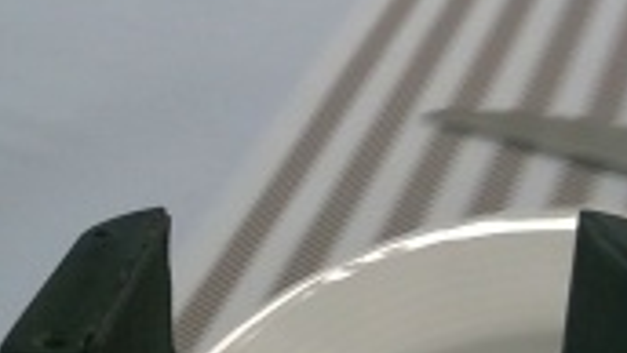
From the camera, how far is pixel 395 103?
0.954 ft

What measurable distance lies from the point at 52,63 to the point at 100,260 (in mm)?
292

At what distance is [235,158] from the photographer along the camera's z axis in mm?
288

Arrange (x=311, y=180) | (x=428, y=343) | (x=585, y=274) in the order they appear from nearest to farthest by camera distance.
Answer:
(x=585, y=274) < (x=428, y=343) < (x=311, y=180)

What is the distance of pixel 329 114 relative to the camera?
0.294 meters

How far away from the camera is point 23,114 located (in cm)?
33.2

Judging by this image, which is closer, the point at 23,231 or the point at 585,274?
the point at 585,274

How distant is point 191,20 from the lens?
35.4 cm

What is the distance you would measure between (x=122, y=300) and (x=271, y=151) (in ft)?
0.696

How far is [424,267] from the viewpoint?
208 mm

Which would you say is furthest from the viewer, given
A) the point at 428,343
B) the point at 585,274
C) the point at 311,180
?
the point at 311,180

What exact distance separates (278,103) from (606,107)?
0.384ft

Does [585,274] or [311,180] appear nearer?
[585,274]

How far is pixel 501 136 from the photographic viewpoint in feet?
0.884

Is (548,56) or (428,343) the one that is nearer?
(428,343)

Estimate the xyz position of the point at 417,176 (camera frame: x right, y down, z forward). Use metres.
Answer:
(0.034, 0.000, 0.265)

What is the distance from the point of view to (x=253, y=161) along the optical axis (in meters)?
0.285

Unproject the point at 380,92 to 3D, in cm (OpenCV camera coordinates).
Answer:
(2.5, -3.1, 29.7)

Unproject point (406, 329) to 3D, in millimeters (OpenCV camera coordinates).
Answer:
(24, 40, 203)

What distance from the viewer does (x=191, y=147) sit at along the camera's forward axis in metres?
0.297

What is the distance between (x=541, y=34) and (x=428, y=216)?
0.096m

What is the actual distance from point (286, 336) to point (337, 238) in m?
0.057

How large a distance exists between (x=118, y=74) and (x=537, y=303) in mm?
209
